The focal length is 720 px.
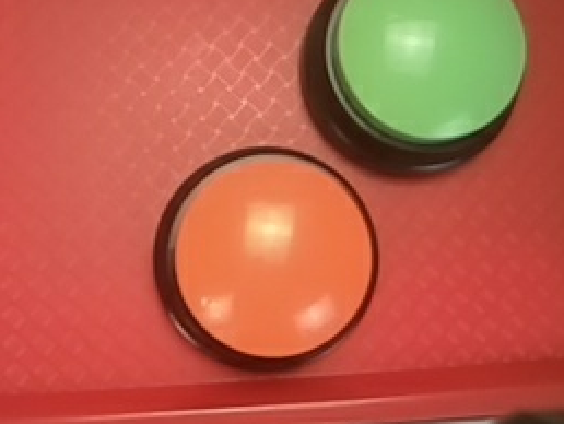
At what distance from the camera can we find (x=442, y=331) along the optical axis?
0.30 metres

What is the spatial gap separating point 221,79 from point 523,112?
12.7 cm

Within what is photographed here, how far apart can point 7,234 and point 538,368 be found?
0.22 m

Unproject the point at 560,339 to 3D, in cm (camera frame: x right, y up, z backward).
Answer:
(11.5, -5.2, -30.4)

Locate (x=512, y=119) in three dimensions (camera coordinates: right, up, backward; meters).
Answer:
(0.096, 0.039, -0.314)

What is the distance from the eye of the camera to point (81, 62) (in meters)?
0.29

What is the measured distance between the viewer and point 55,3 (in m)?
0.29

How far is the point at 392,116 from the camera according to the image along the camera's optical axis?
0.27m

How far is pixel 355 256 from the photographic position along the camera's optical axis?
10.51 inches

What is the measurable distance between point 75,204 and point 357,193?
11.5 cm

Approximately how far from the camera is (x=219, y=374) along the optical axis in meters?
0.28

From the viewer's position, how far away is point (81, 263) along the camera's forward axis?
28.3cm

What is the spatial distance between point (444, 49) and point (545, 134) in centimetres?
6.9

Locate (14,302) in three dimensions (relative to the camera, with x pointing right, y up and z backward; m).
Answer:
(-0.106, -0.035, -0.276)

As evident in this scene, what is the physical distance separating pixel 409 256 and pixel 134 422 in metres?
0.13

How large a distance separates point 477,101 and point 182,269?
12.5 centimetres

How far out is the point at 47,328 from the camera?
27.7 centimetres

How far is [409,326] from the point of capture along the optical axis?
0.975 ft
